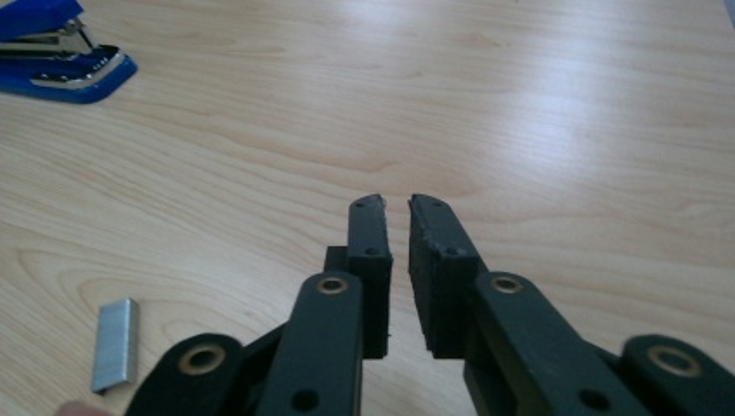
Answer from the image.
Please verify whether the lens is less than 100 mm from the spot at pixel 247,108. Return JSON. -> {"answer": false}
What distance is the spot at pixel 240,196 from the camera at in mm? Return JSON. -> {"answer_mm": 208}
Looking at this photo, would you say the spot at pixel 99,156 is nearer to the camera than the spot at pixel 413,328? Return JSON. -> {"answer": false}
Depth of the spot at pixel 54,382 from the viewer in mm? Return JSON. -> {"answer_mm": 148}
